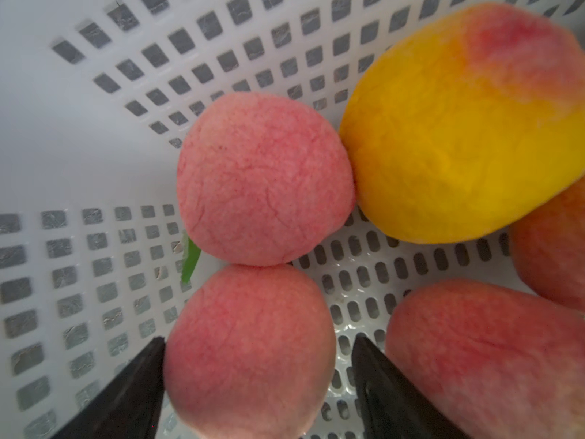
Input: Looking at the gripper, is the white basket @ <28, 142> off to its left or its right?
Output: left
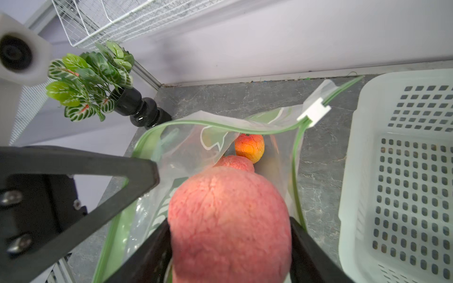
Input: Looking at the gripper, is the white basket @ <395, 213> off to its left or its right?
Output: right
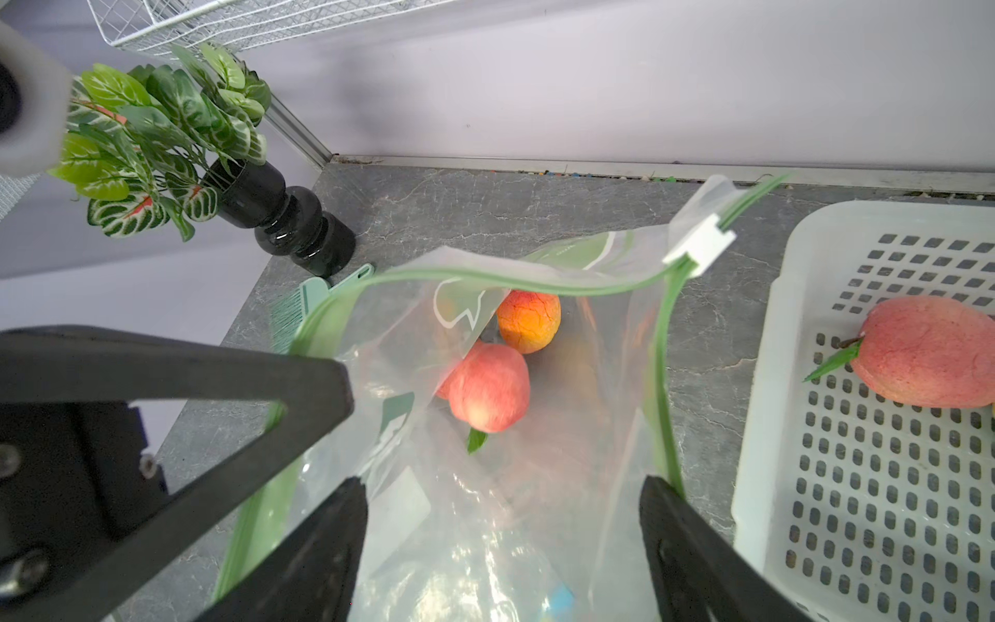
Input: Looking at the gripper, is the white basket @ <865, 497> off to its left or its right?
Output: right
